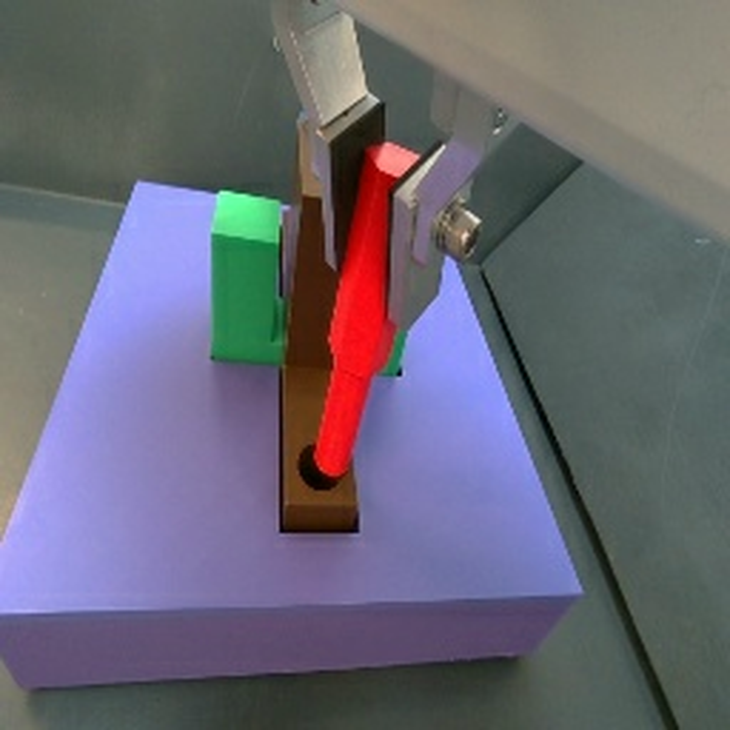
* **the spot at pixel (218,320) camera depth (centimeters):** 21.6
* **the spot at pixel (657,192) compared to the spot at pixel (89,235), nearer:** spot at pixel (657,192)
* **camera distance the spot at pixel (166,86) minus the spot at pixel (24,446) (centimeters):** 11.9
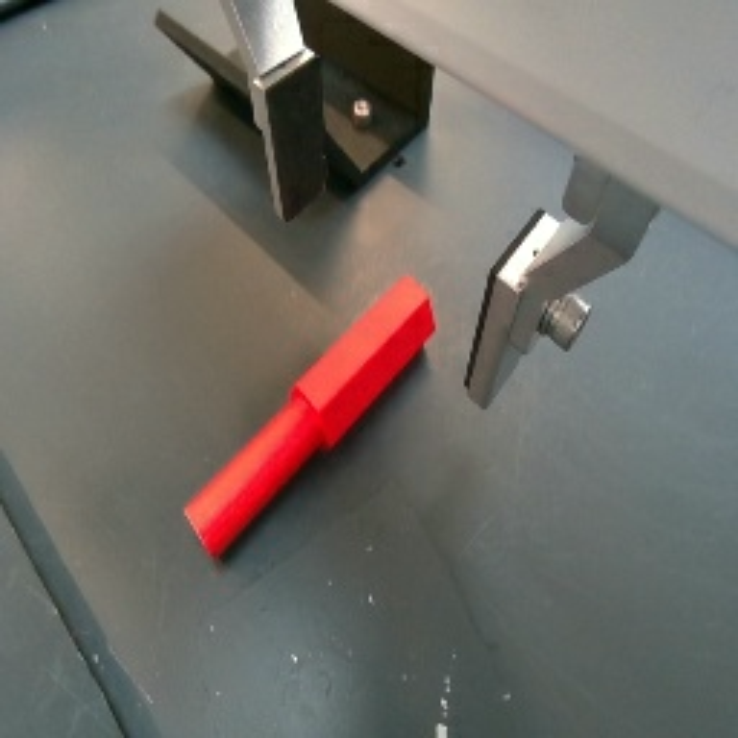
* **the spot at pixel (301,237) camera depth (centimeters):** 21.1
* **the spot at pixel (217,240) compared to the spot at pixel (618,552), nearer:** spot at pixel (618,552)
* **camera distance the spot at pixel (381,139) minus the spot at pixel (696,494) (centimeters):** 8.0
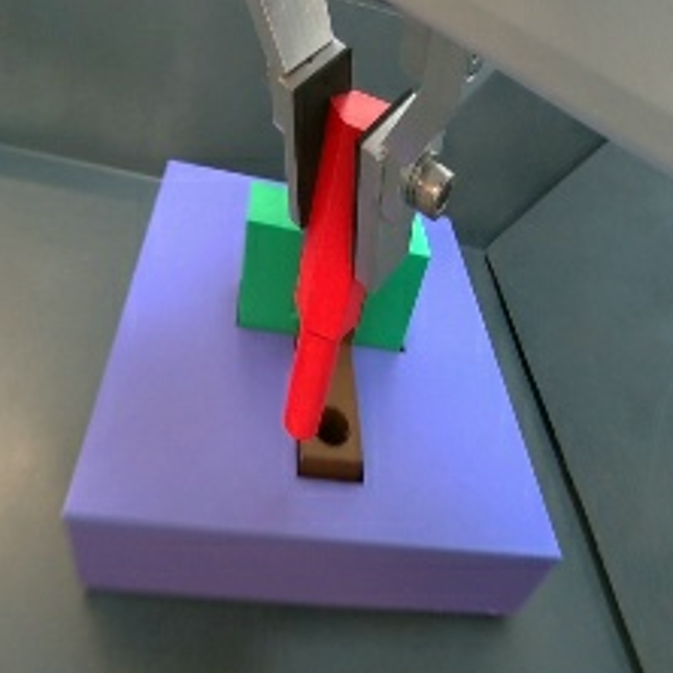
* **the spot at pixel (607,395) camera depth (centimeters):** 34.2
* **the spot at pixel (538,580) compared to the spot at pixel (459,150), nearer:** spot at pixel (538,580)
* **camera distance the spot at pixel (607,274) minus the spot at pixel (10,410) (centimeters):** 11.5
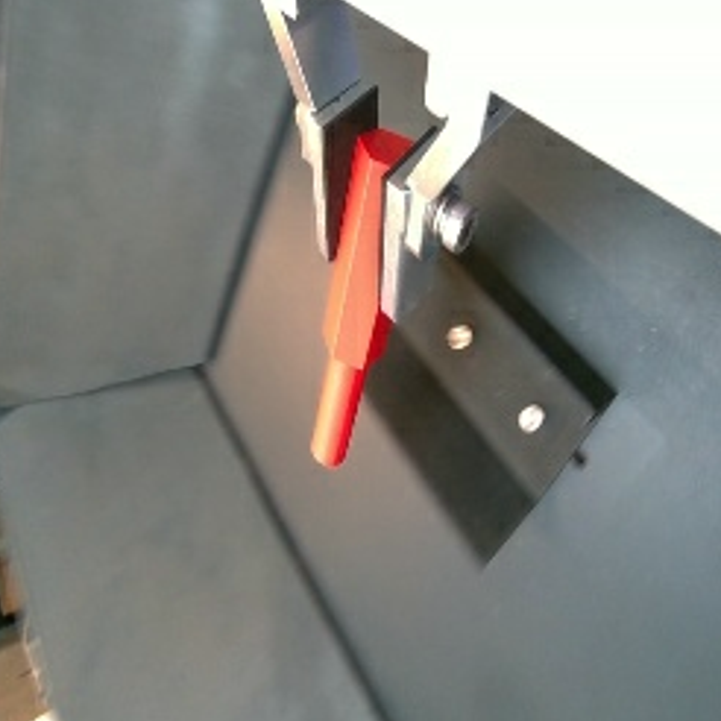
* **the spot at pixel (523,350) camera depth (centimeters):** 20.0
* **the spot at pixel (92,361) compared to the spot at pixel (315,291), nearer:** spot at pixel (315,291)
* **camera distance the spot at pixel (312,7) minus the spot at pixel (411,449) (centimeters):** -14.4
